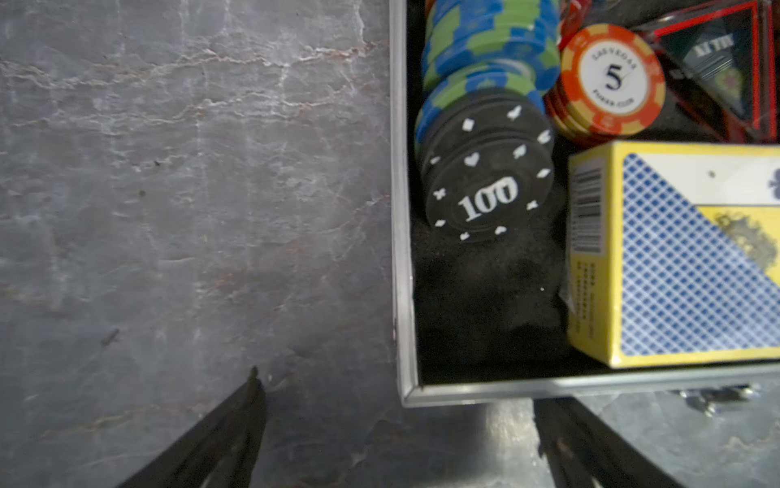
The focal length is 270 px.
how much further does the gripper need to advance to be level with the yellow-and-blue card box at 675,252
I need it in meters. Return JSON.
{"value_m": 0.012}
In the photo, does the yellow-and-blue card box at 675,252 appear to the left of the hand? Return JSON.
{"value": false}
